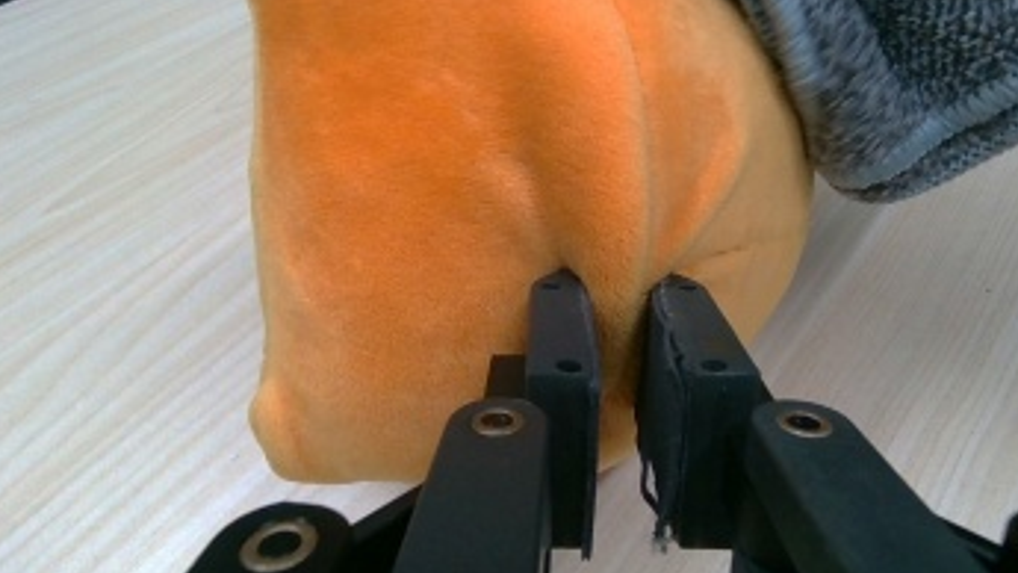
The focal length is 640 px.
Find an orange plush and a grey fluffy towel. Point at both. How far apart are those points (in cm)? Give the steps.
Orange plush: pixel (523, 122), depth ~ 11.1 cm
Grey fluffy towel: pixel (933, 33), depth ~ 12.3 cm
Difference in the image plane ~ 8.1 cm
Depth difference = 12.3 - 11.1 = 1.2 cm
Distance = sqrt(difference in the image plane**2 + depth difference**2) = sqrt(8.1**2 + 1.2**2) = 8.2 cm
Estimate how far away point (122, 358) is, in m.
0.20
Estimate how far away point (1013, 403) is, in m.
0.18
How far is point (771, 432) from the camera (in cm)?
6.8
